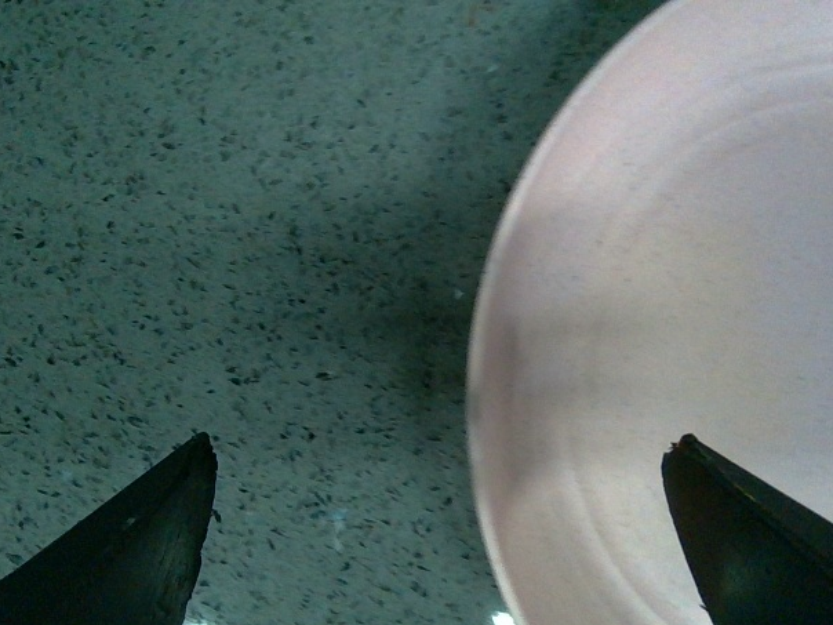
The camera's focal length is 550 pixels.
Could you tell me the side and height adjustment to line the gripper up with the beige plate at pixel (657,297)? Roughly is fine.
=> 62 mm to the right and 6 mm up.
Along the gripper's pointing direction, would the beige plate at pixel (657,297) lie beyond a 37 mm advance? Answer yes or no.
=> Yes.
